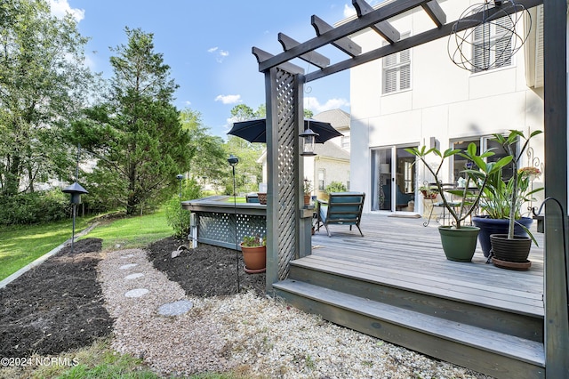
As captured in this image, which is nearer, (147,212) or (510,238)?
(510,238)

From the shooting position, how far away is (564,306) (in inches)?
60.9

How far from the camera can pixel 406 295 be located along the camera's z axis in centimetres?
232

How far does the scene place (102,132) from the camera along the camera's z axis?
11086 millimetres

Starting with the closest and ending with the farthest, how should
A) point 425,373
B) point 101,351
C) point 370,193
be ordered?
point 425,373 → point 101,351 → point 370,193

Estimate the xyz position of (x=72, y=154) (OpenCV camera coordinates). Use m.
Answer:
(-9.22, -1.53, 11.66)

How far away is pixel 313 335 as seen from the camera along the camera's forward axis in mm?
2379

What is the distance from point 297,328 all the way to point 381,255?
4.85ft

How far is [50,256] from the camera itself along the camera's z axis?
539 cm

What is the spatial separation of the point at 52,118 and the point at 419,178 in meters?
14.9

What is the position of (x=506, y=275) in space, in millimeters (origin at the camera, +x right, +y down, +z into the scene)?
(2083, 806, 2518)

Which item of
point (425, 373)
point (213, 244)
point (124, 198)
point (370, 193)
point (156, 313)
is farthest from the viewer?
point (124, 198)

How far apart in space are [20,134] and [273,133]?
42.3ft

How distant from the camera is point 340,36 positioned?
2508 millimetres

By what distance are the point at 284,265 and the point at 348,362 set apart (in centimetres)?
136

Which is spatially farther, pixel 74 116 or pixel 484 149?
pixel 74 116

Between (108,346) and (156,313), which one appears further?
(156,313)

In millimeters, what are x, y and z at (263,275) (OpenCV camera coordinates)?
(-284, 1165, 3639)

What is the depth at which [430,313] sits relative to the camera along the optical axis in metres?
2.20

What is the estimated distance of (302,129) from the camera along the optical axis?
3338 mm

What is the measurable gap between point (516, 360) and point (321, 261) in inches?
72.0

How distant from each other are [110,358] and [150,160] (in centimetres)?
1120

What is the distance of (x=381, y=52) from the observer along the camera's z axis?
2.78 meters
